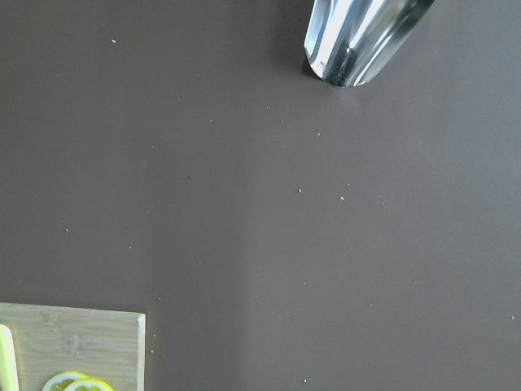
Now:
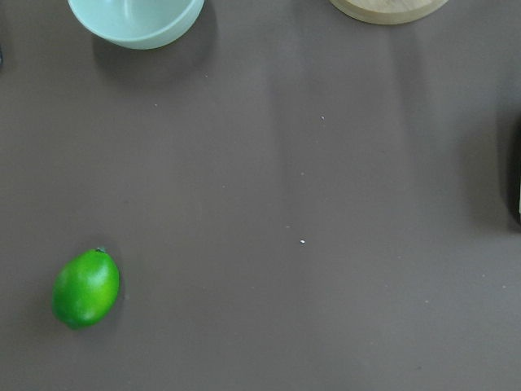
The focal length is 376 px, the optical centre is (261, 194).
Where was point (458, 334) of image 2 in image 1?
[232, 155]
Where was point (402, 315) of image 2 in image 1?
[188, 128]
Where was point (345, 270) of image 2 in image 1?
[147, 76]
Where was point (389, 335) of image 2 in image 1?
[172, 143]
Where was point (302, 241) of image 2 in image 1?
[113, 41]
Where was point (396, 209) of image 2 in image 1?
[207, 29]
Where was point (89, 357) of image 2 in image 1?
out of view
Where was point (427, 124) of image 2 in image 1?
out of view
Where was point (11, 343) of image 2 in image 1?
out of view
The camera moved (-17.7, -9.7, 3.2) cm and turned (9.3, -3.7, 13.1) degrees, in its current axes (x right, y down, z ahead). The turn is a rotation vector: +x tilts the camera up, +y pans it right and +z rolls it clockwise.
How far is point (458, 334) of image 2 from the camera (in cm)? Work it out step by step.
Same point in image 1: (232, 155)
Lens distortion: small
With the camera's turn undone = (232, 155) rotated by (-9.3, 3.7, -13.1) degrees = (255, 220)
Disparity in x = 255 - 458 = -203 px
Pixels from centre = 255 - 261 = -6 px
Depth = (focal length * move right - pixels from centre * move ahead) / disparity = (376 * (-17.7) - (-6) * 3.2) / (-203) = (-6655.2 - (-19.2)) / (-203) = -6636 / (-203) = 32.7 cm
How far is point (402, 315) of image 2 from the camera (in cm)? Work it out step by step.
Same point in image 1: (188, 128)
Lens distortion: small
With the camera's turn undone = (188, 128) rotated by (-9.3, 3.7, -13.1) degrees = (208, 205)
Disparity in x = 208 - 402 = -194 px
Pixels from centre = 208 - 261 = -53 px
Depth = (focal length * move right - pixels from centre * move ahead) / disparity = (376 * (-17.7) - (-53) * 3.2) / (-194) = (-6655.2 - (-169.6)) / (-194) = -6485.6 / (-194) = 33.4 cm
